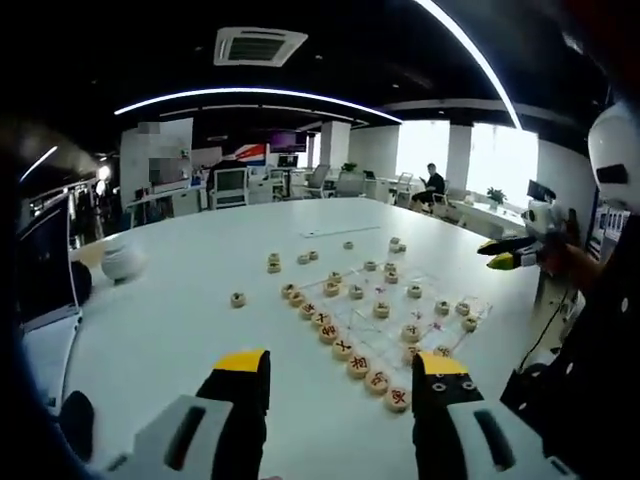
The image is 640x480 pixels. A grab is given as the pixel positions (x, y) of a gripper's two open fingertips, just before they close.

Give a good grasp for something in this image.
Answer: [[366, 308], [395, 313]]

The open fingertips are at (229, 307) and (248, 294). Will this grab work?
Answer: Yes

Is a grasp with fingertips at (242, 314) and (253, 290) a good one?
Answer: No

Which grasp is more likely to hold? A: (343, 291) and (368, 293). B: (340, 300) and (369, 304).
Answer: A

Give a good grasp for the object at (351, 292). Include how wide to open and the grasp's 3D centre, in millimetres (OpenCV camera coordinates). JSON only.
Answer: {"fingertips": [[342, 291], [369, 295]], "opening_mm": 45, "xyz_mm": [35, 60, 353]}

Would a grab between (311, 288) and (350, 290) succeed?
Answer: No

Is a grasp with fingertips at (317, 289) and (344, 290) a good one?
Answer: Yes

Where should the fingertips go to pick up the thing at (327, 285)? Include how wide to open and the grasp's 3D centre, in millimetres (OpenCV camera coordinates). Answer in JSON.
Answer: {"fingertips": [[317, 289], [344, 290]], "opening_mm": 45, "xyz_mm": [-8, 55, 358]}

